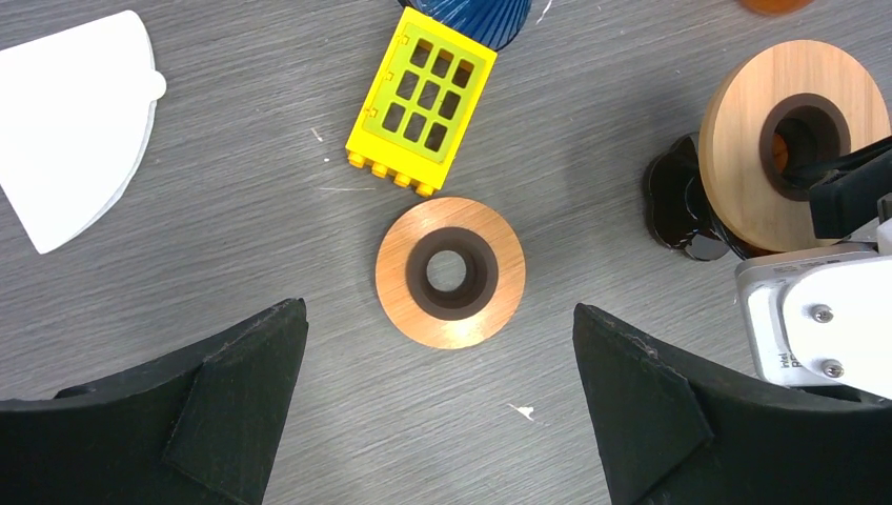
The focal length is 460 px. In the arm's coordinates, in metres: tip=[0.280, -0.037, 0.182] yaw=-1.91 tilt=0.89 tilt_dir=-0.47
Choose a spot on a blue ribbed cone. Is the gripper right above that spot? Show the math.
Blue ribbed cone: pixel (487, 20)
Spot straight below the gripper: (405, 284)
Error right in the image ~ 0.055 m
Error up in the image ~ 0.178 m
Image right, in the arm's axes = (cos(yaw), sin(yaw)) = (cos(-1.91), sin(-1.91)) = (-0.333, -0.943)
Image up, in the arm's axes = (-sin(yaw), cos(yaw)) = (0.943, -0.333)
Move = error right * image right + error up * image up = 0.055 * (-0.333, -0.943) + 0.178 * (0.943, -0.333) = (0.150, -0.111) m
Goal = tip + move = (0.280, -0.037) + (0.150, -0.111) = (0.430, -0.148) m
Distance to move = sqrt(0.150**2 + (-0.111)**2) = 0.187 m
Lined up (within 0.02 m)? 0.187 >= 0.02, so no
